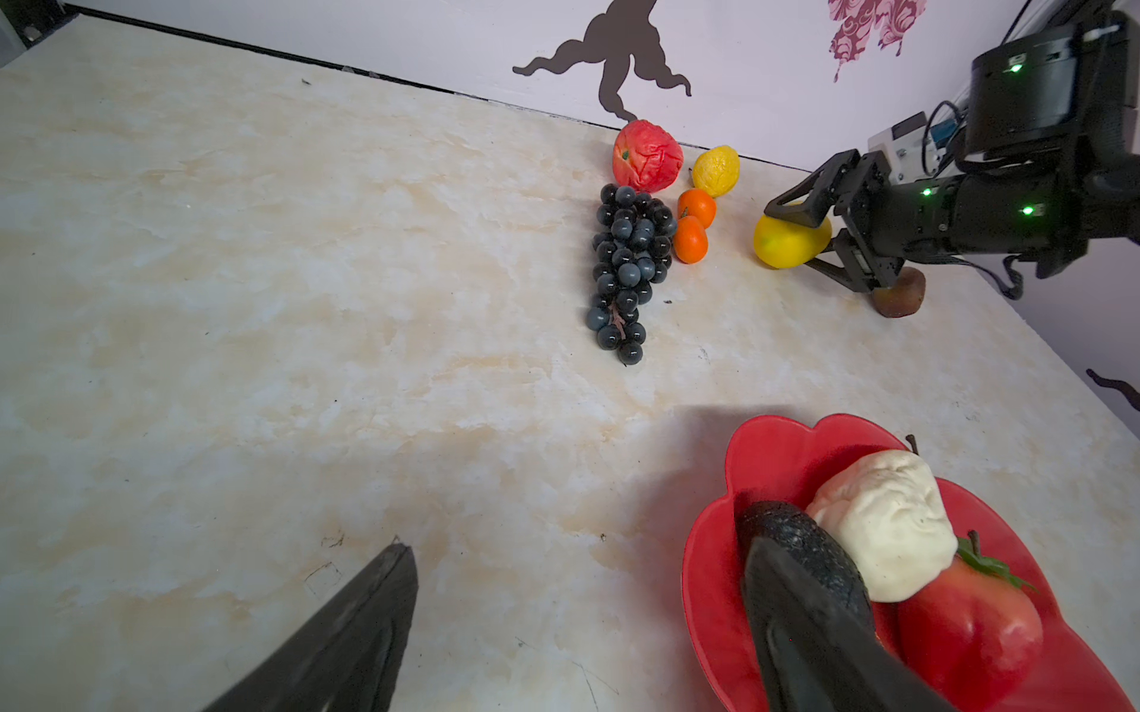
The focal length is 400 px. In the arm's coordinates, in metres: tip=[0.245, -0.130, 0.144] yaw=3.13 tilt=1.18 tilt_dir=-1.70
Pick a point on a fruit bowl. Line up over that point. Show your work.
Fruit bowl: pixel (781, 458)
Where the gripper would land: (503, 634)
Offset right in the picture ≈ 0.166 m
Offset up in the picture ≈ 0.088 m
Picture right, in the arm's axes = (cos(yaw), sin(yaw)) = (cos(3.13), sin(3.13)) = (-1.000, 0.012)
Picture up, in the arm's axes = (-sin(yaw), cos(yaw)) = (-0.012, -1.000)
Move = offset right * picture right + offset up * picture up = 0.166 * (-1.000, 0.012) + 0.088 * (-0.012, -1.000) = (-0.167, -0.086) m
Target = tip + move = (0.245, -0.130) + (-0.167, -0.086) = (0.078, -0.216) m
Length of the move = sqrt((-0.167)^2 + (-0.086)^2) = 0.188 m
Lined up before moving (within 0.02 m)? 0.188 >= 0.02, so no
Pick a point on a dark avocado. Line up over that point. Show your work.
Dark avocado: pixel (773, 520)
Where the gripper would land: (503, 634)
Offset right in the picture ≈ 0.135 m
Offset up in the picture ≈ 0.046 m
Picture right, in the arm's axes = (cos(yaw), sin(yaw)) = (cos(3.13), sin(3.13)) = (-1.000, 0.012)
Picture up, in the arm's axes = (-sin(yaw), cos(yaw)) = (-0.012, -1.000)
Move = offset right * picture right + offset up * picture up = 0.135 * (-1.000, 0.012) + 0.046 * (-0.012, -1.000) = (-0.136, -0.044) m
Target = tip + move = (0.245, -0.130) + (-0.136, -0.044) = (0.109, -0.174) m
Length of the move = sqrt((-0.136)^2 + (-0.044)^2) = 0.143 m
Lined up before moving (within 0.02 m)? 0.143 >= 0.02, so no
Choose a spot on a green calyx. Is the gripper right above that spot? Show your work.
Green calyx: pixel (987, 565)
Where the gripper would land: (503, 634)
Offset right in the picture ≈ 0.269 m
Offset up in the picture ≈ 0.030 m
Picture right, in the arm's axes = (cos(yaw), sin(yaw)) = (cos(3.13), sin(3.13)) = (-1.000, 0.012)
Picture up, in the arm's axes = (-sin(yaw), cos(yaw)) = (-0.012, -1.000)
Move = offset right * picture right + offset up * picture up = 0.269 * (-1.000, 0.012) + 0.030 * (-0.012, -1.000) = (-0.269, -0.027) m
Target = tip + move = (0.245, -0.130) + (-0.269, -0.027) = (-0.024, -0.157) m
Length of the move = sqrt((-0.269)^2 + (-0.027)^2) = 0.270 m
Lined up (within 0.02 m)? 0.270 >= 0.02, so no
